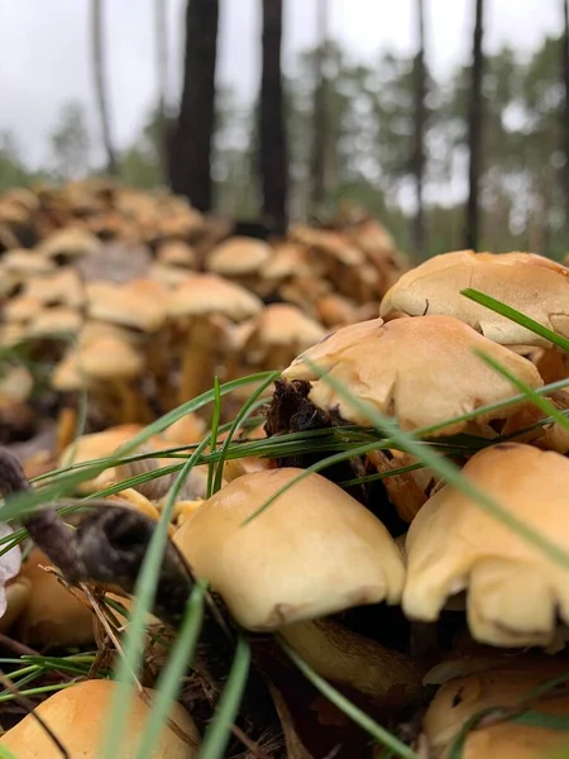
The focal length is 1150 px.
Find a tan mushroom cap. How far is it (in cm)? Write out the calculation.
Pixel: (411, 372)
Opposite edges: (285, 370), (540, 377)
Size in pixels = √((540 - 285)² + (377 - 370)²) = 255 px
Real size ≈ 4.5 cm
Depth = focal length · real size / size in pixels = 1150 · 4.5 / 255 = 20.3 cm
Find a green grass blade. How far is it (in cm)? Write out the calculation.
Pixel: (173, 673)
Opposite edges: (143, 758), (202, 588)
Size in pixels = √((202 - 143)² + (758 - 588)²) = 180 px
Real size ≈ 2.6 cm
Depth = focal length · real size / size in pixels = 1150 · 2.6 / 180 = 16.6 cm
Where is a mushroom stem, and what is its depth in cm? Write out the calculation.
Pixel: (355, 660)
Opposite edges: (282, 628), (420, 688)
Size in pixels = √((420 - 282)² + (688 - 628)²) = 150 px
Real size ≈ 2.8 cm
Depth = focal length · real size / size in pixels = 1150 · 2.8 / 150 = 21.5 cm
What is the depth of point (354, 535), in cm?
19.1
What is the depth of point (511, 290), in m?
0.237
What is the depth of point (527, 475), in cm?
18.8
